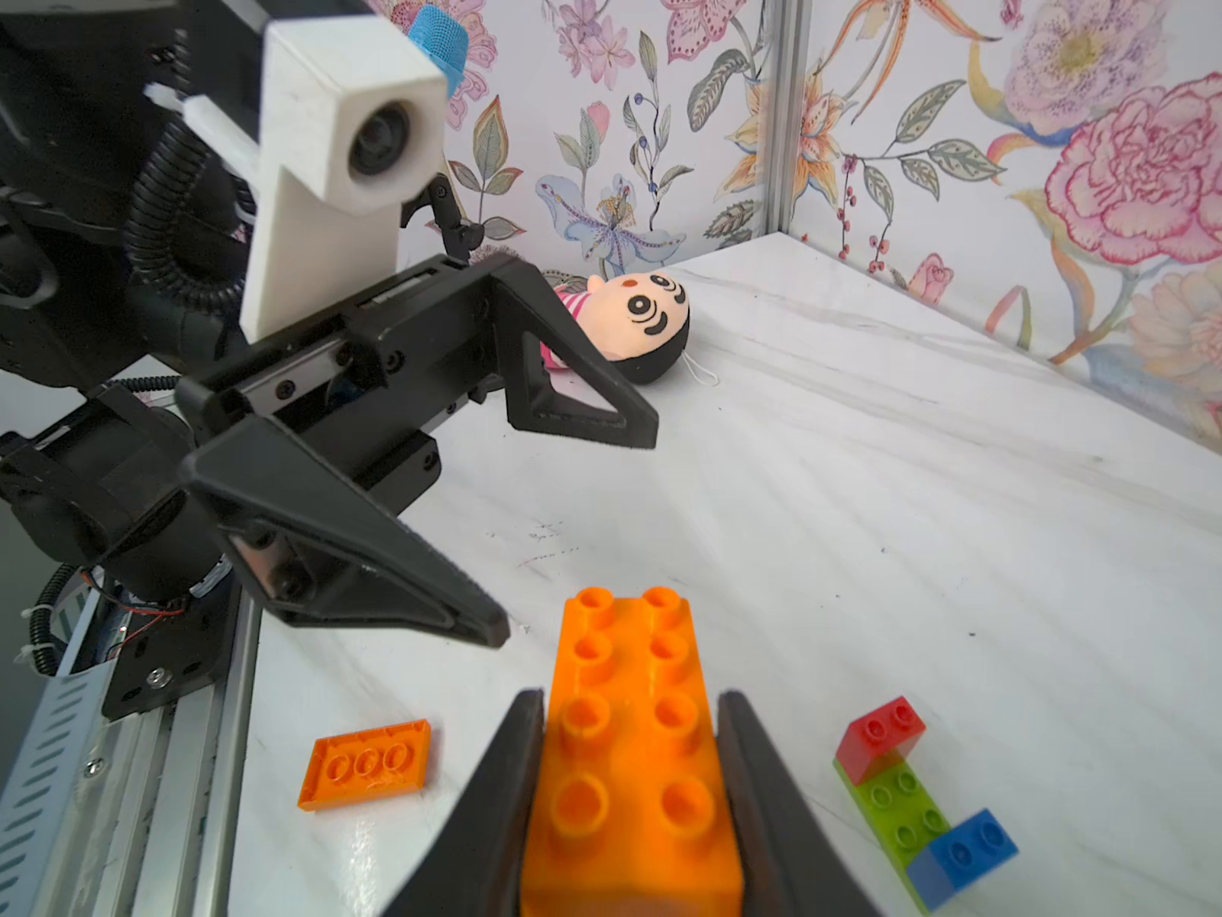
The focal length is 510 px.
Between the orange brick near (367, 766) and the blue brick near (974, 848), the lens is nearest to the blue brick.
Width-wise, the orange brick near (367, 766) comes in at 3.7 cm.
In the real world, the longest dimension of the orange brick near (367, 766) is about 6.9 cm.
